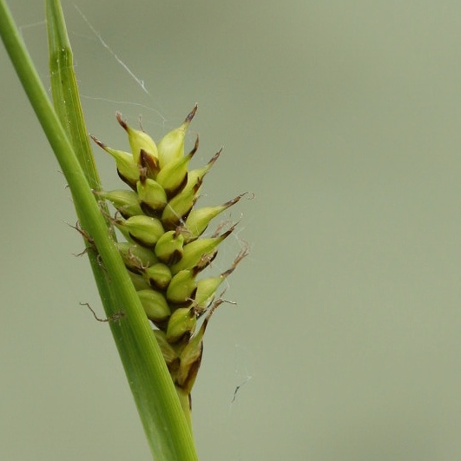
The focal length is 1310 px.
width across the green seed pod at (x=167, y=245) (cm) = 0.7
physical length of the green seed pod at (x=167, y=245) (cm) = 1.8
